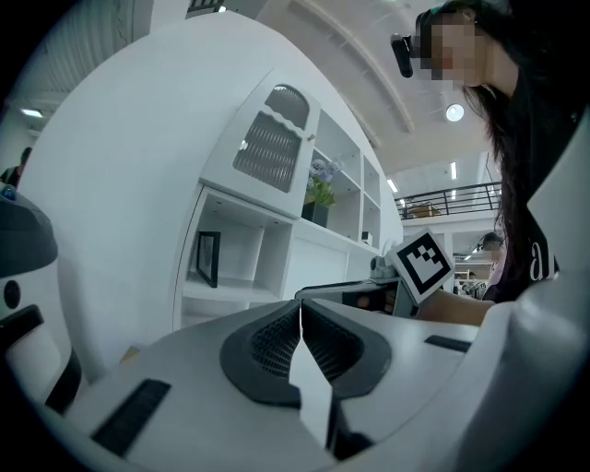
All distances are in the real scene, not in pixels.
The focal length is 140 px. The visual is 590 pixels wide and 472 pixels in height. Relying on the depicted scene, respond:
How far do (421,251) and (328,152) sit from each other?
96.3 centimetres

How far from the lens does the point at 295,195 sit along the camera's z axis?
0.435m

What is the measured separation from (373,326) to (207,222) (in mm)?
577

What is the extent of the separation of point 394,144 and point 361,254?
231.30 inches

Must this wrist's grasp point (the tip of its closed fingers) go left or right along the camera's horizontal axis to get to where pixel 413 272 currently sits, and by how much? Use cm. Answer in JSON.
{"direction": "right", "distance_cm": 11.2}

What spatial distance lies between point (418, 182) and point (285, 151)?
639.1 centimetres

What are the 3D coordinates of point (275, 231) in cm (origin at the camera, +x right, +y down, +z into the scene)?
(-8.4, -1.0, 52.9)

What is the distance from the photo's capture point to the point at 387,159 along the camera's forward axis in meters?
4.493

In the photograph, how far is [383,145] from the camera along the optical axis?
14.648 feet

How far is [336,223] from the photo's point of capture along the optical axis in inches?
31.63

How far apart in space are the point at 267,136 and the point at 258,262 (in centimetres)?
48.0

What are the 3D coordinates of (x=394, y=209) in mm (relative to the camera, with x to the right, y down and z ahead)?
(1534, -391, 1929)

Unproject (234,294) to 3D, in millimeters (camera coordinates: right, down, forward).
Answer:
(-165, 159, 333)

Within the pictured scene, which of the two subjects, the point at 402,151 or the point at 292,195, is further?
the point at 402,151

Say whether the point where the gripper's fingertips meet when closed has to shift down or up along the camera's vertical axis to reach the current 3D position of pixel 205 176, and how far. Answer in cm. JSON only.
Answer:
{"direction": "up", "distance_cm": 18.9}

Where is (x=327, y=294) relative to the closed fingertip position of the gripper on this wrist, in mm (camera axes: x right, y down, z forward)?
(29, 19, 48)

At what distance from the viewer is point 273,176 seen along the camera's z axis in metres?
0.396

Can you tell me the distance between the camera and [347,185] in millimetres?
725

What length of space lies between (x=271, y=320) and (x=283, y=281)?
35.0 centimetres

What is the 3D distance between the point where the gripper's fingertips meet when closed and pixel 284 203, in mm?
336

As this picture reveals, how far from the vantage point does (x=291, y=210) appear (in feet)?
1.392

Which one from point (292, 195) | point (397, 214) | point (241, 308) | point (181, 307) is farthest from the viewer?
point (397, 214)

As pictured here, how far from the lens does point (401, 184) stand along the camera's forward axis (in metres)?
4.717

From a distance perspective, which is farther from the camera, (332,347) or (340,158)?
(340,158)

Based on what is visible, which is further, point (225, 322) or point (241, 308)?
point (241, 308)

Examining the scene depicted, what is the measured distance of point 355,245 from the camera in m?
0.679

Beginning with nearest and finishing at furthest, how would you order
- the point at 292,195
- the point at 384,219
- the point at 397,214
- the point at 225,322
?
the point at 225,322 → the point at 292,195 → the point at 384,219 → the point at 397,214
